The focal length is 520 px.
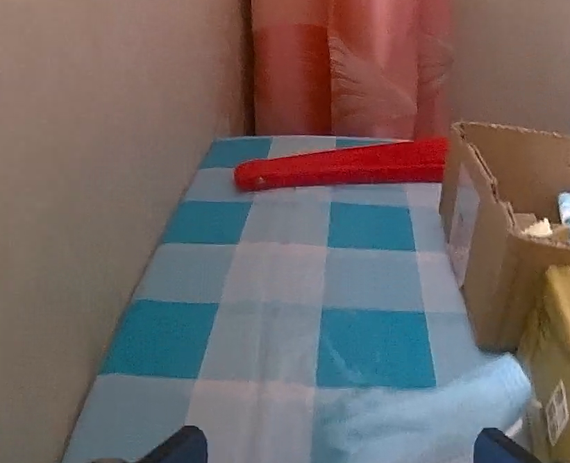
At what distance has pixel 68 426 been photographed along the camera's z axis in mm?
208

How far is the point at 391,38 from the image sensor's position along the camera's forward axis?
1.570 ft

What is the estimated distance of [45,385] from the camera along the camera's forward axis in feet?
0.64

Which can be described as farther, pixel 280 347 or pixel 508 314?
pixel 280 347

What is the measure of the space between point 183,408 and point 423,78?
502 mm

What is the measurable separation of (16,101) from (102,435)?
0.14 m

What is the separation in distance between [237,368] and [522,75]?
3.431ft

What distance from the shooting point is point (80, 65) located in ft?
0.72

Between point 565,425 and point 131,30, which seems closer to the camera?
point 565,425

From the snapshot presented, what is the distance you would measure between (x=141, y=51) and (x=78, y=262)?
5.43 inches

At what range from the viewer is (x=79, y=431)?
0.688 ft

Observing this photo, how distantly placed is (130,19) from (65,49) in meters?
0.07

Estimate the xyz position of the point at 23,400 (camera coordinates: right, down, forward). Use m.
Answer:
(-0.104, 0.061, 0.175)

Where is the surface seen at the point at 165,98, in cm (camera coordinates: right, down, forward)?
(-8.2, -9.2, 34.1)

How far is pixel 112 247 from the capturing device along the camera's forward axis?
268 millimetres

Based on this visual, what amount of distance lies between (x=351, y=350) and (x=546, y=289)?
0.322 ft

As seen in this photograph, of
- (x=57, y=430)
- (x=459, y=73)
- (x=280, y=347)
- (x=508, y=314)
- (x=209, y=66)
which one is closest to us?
(x=57, y=430)

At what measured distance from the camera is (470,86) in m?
1.06

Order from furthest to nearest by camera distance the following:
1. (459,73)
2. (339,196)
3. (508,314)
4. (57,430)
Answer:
(459,73), (339,196), (508,314), (57,430)

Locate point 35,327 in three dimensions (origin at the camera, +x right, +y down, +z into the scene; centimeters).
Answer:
(-10.2, 3.5, 19.0)

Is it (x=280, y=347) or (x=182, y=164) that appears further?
(x=182, y=164)

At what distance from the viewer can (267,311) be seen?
0.893ft

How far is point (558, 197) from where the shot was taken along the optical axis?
319mm
